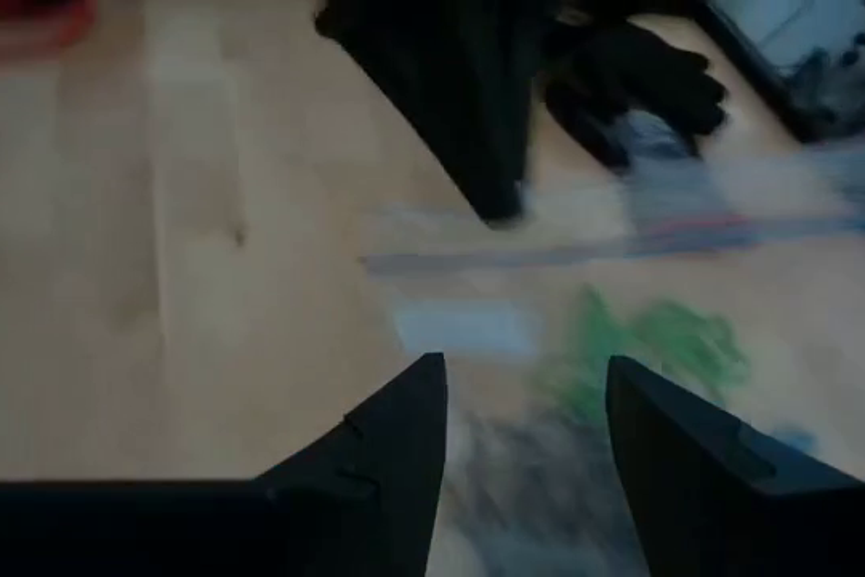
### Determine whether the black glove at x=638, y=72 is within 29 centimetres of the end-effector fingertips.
no

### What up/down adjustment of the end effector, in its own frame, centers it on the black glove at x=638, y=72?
up by 7.3 centimetres

